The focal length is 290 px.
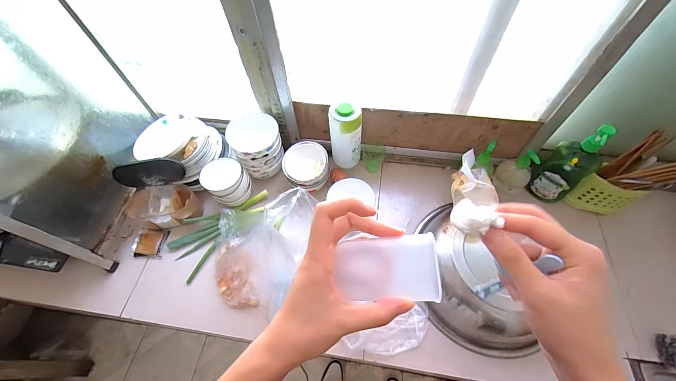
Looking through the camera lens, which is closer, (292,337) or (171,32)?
(292,337)

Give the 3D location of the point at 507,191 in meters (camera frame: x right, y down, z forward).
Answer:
(0.469, 0.003, 0.808)

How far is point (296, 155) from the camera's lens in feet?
2.54

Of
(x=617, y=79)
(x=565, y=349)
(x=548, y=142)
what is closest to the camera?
(x=565, y=349)

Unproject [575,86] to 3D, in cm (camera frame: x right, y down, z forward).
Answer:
(48.5, -21.3, 59.7)

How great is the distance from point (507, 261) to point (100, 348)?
1.67m

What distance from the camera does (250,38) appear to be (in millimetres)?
613

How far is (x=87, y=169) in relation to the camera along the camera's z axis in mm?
653

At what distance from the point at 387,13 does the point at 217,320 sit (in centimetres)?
81.8

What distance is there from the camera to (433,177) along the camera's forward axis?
2.862 ft

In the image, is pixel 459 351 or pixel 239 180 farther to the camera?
pixel 239 180

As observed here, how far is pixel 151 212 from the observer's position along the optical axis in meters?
0.74

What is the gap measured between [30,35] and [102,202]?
46.1cm

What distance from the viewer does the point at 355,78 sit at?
2.401 ft

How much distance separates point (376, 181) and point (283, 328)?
66.7cm

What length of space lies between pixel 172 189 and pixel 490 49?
0.83 m

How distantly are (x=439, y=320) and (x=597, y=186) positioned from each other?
526 mm

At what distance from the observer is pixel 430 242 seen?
255 mm

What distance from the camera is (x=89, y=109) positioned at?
2.106ft

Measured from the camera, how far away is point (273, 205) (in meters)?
0.49

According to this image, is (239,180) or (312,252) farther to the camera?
(239,180)

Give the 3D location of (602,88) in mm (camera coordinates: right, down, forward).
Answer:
(561, -216, 619)

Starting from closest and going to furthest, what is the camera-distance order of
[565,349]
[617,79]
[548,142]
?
[565,349] < [617,79] < [548,142]
